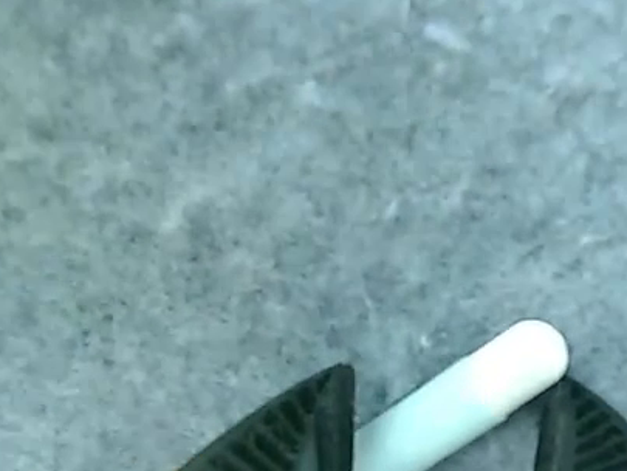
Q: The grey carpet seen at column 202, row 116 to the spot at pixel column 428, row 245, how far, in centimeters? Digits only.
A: 4.4
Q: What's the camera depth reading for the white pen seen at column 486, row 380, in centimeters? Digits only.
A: 11.2
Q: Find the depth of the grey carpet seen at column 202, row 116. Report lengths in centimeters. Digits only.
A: 12.1
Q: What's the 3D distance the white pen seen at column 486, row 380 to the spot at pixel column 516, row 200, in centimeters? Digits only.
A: 3.0
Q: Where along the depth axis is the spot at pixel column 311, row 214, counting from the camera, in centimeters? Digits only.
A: 12.0
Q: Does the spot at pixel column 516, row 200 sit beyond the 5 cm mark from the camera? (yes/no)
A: Yes
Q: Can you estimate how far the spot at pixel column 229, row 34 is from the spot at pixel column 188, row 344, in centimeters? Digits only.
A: 5.7
